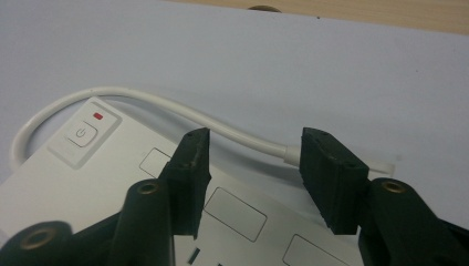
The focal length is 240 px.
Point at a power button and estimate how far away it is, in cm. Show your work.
Location: (82, 133)
Endpoints: (75, 142), (88, 124)
Apparent span = √((88 − 75)² + (142 − 124)²) = 22 px
True span ≈ 1.3 cm
Depth = focal length × true span / apparent span = 240 × 1.3 / 22 = 14.2 cm
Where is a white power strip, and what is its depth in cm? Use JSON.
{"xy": [104, 152], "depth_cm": 13.9}
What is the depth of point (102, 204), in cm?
12.5
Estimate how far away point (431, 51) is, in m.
0.185
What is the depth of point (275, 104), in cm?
17.5
